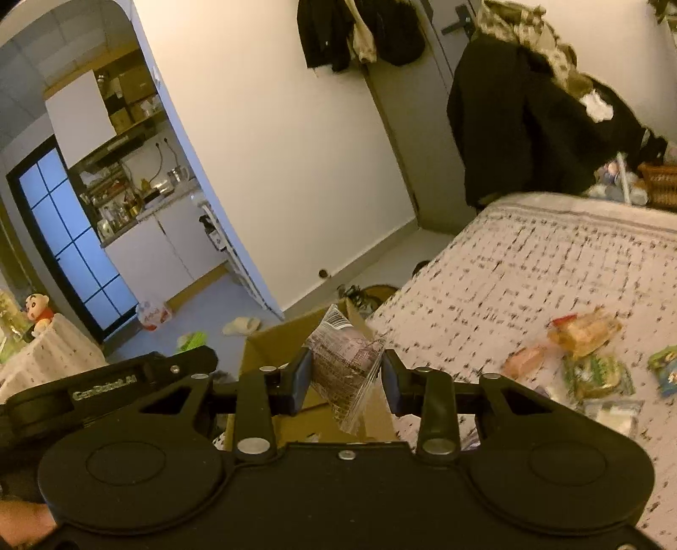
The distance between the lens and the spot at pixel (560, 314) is 0.341 m.
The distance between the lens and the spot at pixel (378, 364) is 0.131 m.
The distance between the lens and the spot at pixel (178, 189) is 2.247 m.
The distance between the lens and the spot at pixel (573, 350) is 0.263 m.
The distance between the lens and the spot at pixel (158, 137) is 2.274 m.
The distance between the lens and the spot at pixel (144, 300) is 2.071 m.
